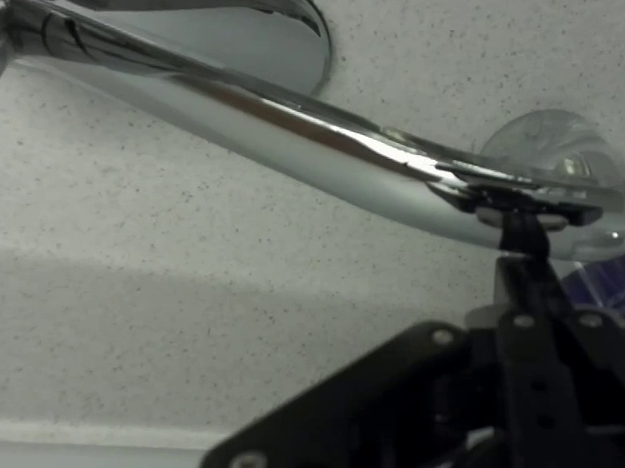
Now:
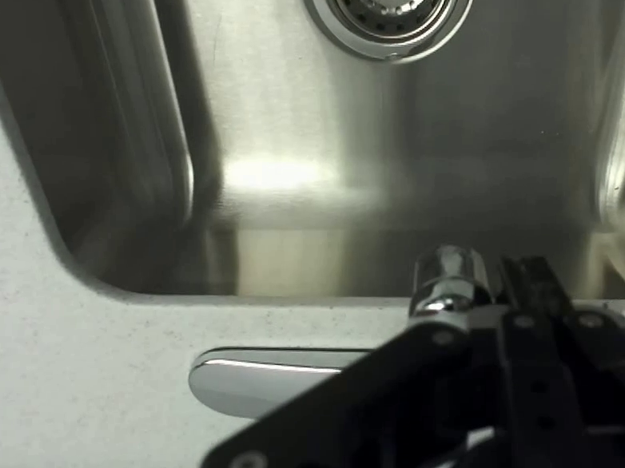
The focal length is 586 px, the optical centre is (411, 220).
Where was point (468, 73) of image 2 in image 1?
out of view
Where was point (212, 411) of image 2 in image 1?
out of view
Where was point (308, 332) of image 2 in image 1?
out of view
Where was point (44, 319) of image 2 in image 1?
out of view
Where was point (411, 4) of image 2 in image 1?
out of view
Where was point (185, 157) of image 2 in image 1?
out of view
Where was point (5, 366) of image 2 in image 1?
out of view
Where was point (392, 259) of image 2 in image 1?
out of view
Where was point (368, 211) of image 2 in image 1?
out of view
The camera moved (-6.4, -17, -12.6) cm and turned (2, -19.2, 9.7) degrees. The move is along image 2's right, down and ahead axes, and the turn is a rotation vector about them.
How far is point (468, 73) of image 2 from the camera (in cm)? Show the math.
Same point in image 1: out of view, so can't triangulate
Depth by eye ~ 45.4 cm
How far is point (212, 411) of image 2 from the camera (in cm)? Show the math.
Same point in image 1: out of view, so can't triangulate
Depth by eye ~ 41.4 cm
